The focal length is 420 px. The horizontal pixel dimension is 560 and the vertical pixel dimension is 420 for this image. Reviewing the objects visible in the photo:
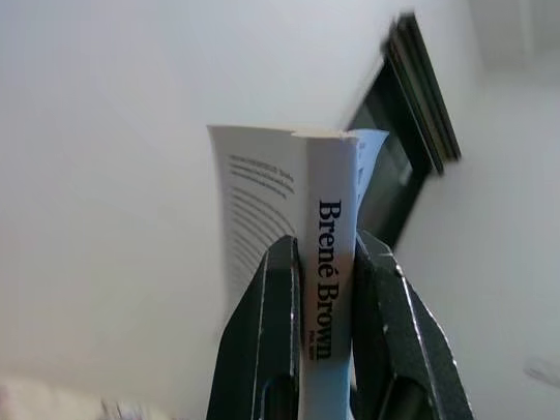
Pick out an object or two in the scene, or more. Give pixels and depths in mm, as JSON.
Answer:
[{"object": "book", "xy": [326, 266], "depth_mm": 88}]

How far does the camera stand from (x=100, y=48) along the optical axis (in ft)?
2.81

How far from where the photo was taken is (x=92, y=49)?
33.37 inches

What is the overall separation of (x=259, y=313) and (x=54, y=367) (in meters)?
0.98

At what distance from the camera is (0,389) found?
0.84m

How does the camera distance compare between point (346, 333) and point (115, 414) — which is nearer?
point (346, 333)

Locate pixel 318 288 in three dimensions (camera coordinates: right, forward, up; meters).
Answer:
(0.008, 0.089, -0.016)

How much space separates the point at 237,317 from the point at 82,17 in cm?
93.7

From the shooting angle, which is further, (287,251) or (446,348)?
(287,251)

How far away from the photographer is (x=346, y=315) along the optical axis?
90 mm

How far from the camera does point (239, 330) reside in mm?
73

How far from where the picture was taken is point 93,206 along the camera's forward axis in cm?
88.7

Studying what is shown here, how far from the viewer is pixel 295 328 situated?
0.238 feet

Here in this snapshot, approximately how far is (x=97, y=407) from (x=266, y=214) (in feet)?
3.30

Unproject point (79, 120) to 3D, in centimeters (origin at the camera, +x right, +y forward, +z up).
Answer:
(-40.3, 85.0, 18.0)

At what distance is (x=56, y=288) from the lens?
867mm
